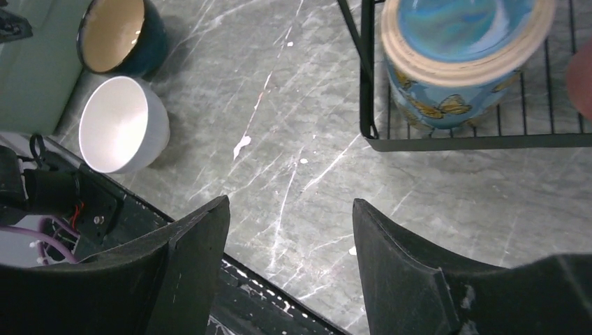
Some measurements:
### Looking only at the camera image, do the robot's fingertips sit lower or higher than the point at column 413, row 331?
Higher

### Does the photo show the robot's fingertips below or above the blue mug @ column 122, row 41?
Below

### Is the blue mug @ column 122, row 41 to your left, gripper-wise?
Yes

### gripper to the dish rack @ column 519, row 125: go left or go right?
Right

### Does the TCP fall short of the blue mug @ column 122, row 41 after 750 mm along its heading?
No

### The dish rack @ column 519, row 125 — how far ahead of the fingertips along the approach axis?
0.113 m

